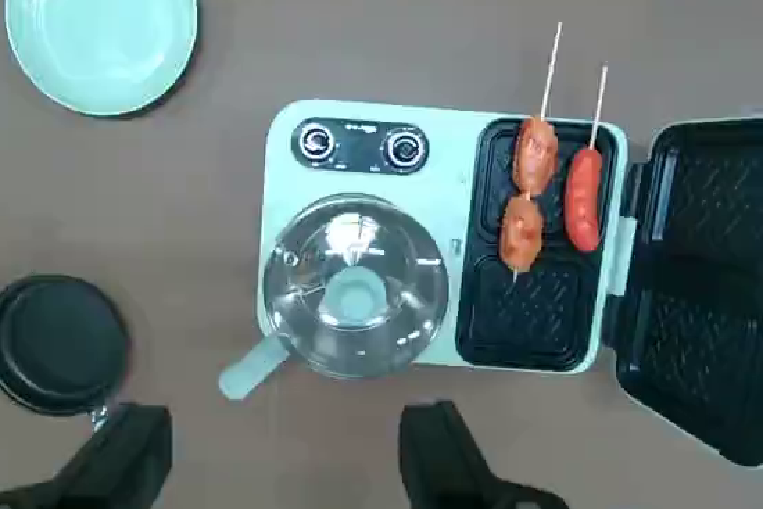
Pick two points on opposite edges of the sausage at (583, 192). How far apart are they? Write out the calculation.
Real size ~ 9.9 cm
Edges: (582, 250), (584, 149)
Size in the image = sqrt((584 - 582)**2 + (250 - 149)**2) = 101 px
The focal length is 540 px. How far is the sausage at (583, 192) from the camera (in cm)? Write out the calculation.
Depth = focal length * real size / size in the image = 540 * 9.9 / 101 = 52.9 cm
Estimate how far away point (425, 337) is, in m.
0.468
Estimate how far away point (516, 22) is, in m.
0.561
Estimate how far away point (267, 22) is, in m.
0.567
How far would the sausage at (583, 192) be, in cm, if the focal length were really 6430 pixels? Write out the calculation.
Depth = focal length * real size / size in the image = 6430 * 9.9 / 101 = 630.3 cm
